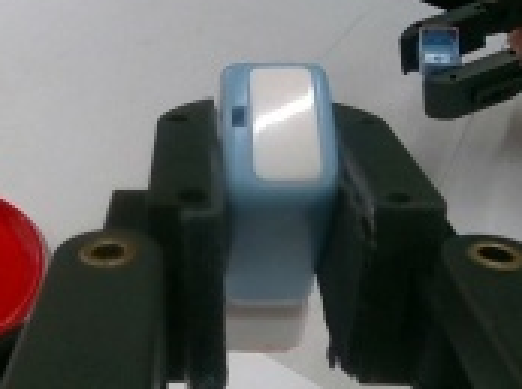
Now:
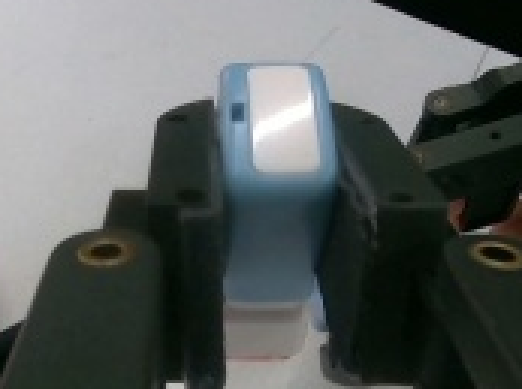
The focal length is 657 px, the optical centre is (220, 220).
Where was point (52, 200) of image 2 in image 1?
[102, 173]
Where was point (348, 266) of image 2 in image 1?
on the gripper
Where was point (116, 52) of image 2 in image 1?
[153, 38]
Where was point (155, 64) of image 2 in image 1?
[191, 50]
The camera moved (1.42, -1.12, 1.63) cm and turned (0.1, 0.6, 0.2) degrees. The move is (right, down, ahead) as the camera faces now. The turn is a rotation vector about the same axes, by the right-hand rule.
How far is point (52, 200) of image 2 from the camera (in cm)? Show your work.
In image 1: (102, 173)
Lens distortion: small
With the camera's turn undone = (102, 173) rotated by (-0.1, -0.6, -0.2) degrees = (95, 174)
Disparity in x = 95 - 52 = 43 px
Pixels from centre = 95 - 220 = -125 px
Depth = (focal length * move right - pixels from centre * move ahead) / disparity = (657 * 1.42 - (-125) * 1.63) / 43 = (932.94 - (-203.75)) / 43 = 1136.69 / 43 = 26.4 cm
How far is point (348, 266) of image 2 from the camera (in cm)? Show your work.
In image 1: it moves with the camera, so can't triangulate
Estimated depth: about 9.1 cm
